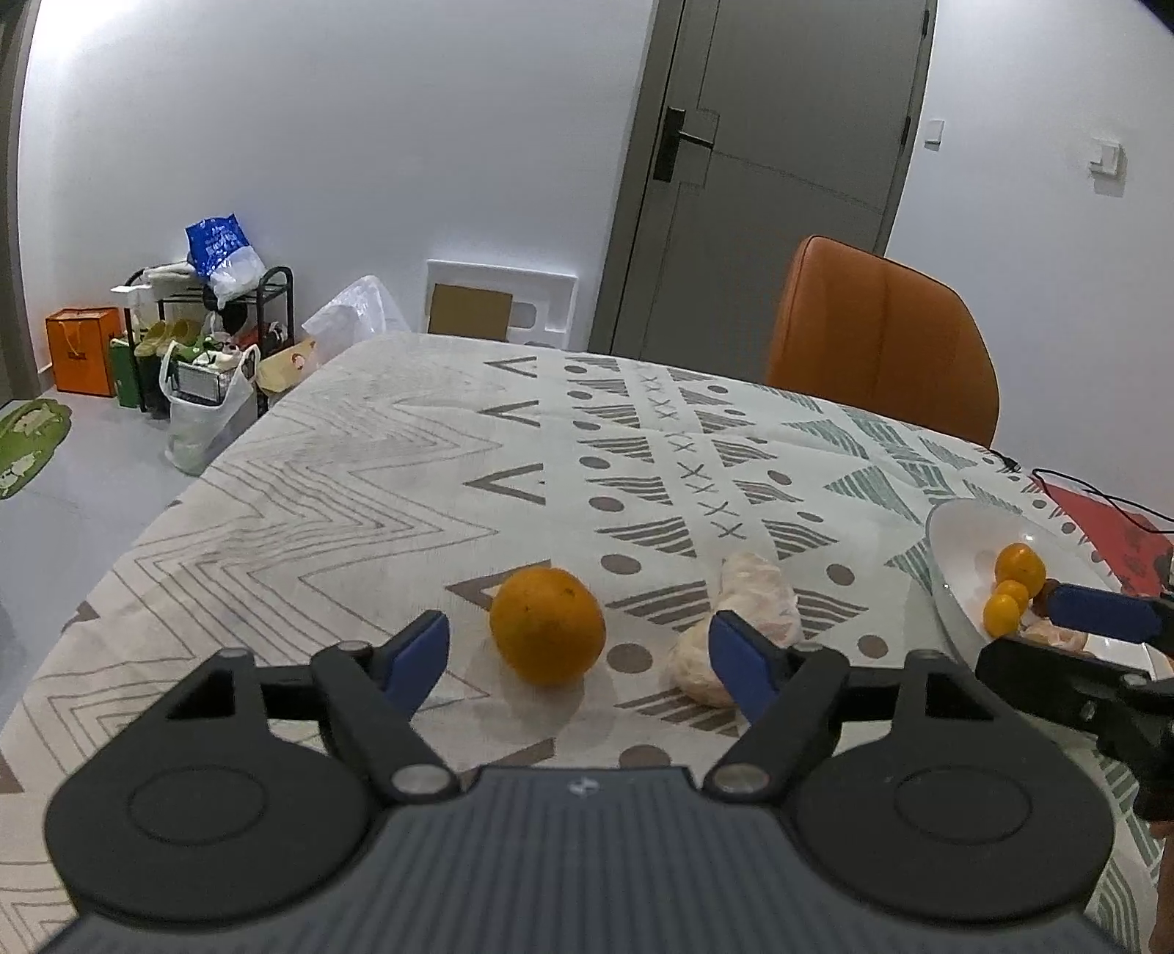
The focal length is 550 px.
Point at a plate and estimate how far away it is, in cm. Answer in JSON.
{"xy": [954, 558], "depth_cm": 27.5}
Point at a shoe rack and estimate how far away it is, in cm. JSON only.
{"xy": [213, 331], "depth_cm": 139.7}
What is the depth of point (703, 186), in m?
1.405
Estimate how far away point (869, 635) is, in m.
0.238
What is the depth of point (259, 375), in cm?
134.5
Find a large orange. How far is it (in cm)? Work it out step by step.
Pixel: (547, 624)
Endpoints: (502, 582), (590, 669)
Apparent span = √((590 − 502)² + (669 − 582)²) = 124 px
Actual span ≈ 4.4 cm
Depth = focal length × actual span / apparent span = 550 × 4.4 / 124 = 19.5 cm
